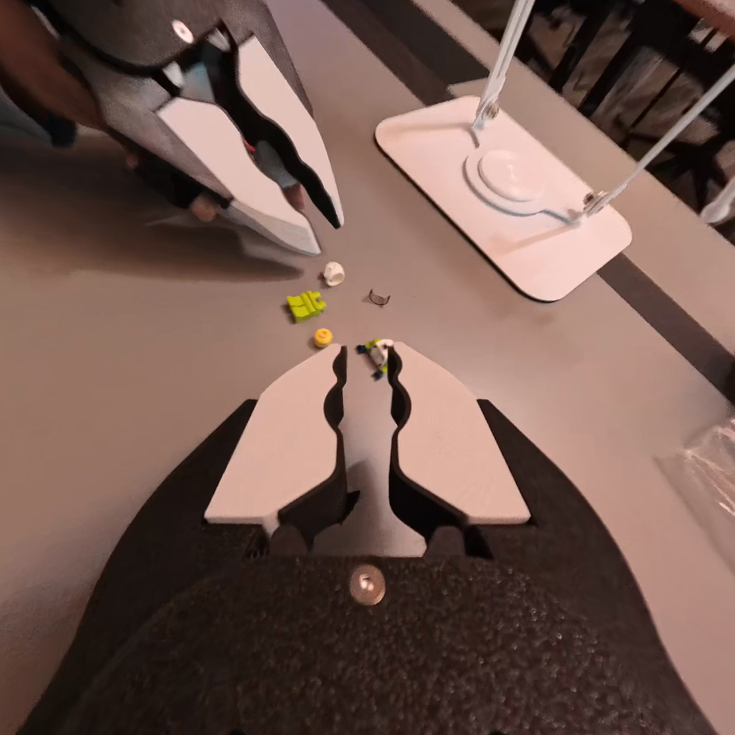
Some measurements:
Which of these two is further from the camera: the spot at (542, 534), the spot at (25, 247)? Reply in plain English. The spot at (25, 247) is deeper.
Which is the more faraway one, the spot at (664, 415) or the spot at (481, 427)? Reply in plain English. The spot at (664, 415) is the more distant one.
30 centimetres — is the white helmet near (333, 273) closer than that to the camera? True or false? true
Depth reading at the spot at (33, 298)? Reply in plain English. It's 16.9 centimetres away.
